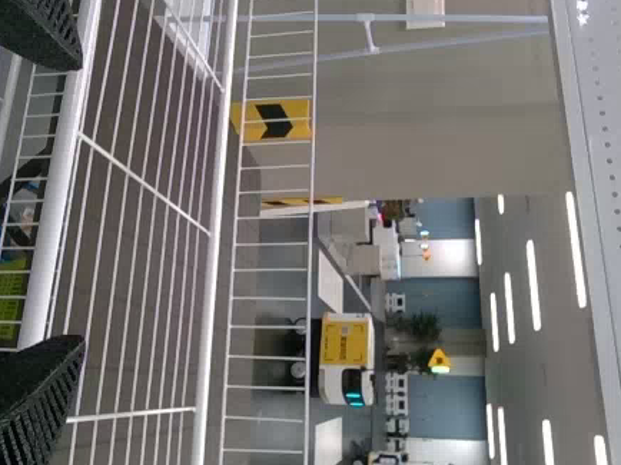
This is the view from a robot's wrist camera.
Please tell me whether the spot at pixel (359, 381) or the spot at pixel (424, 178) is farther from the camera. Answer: the spot at pixel (359, 381)
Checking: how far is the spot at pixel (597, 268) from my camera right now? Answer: 0.49 metres
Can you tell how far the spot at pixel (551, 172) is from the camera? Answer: 2.05 metres
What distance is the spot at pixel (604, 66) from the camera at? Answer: 0.54 metres
